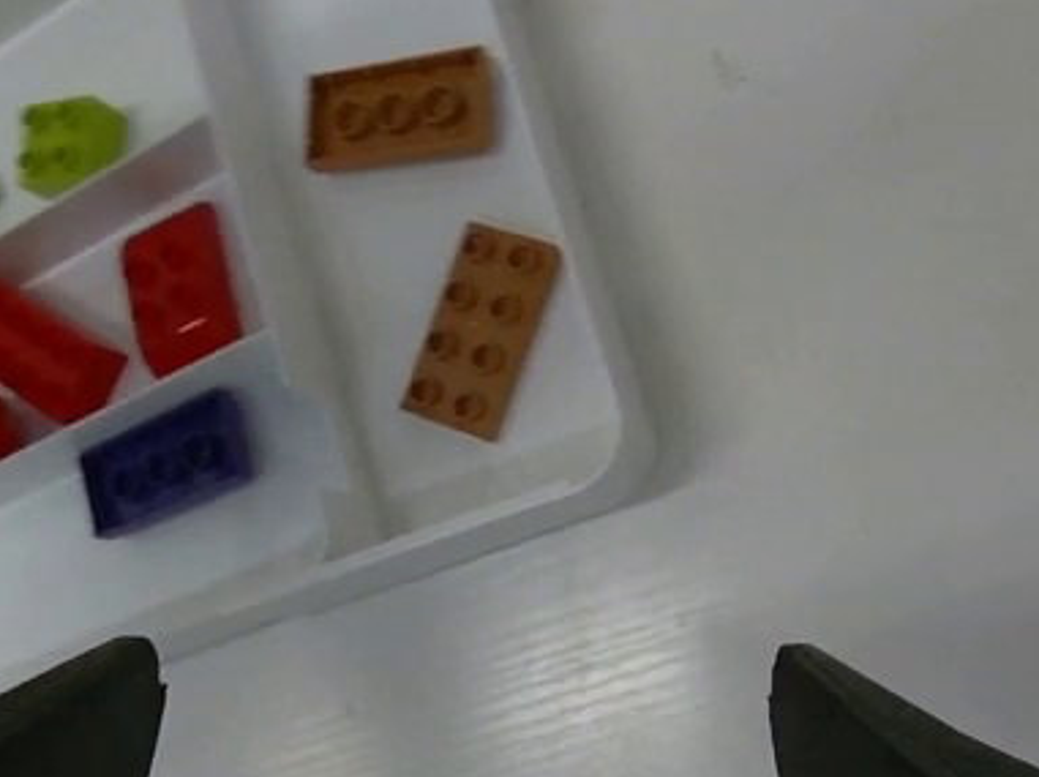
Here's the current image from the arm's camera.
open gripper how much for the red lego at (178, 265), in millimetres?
35 millimetres
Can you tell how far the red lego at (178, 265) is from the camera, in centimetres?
36.6 centimetres
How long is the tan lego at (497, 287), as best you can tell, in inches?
2.5 inches
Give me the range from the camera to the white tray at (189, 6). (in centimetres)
35.1 centimetres
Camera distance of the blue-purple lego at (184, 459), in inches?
14.2 inches
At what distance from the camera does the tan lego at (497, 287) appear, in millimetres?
331 millimetres
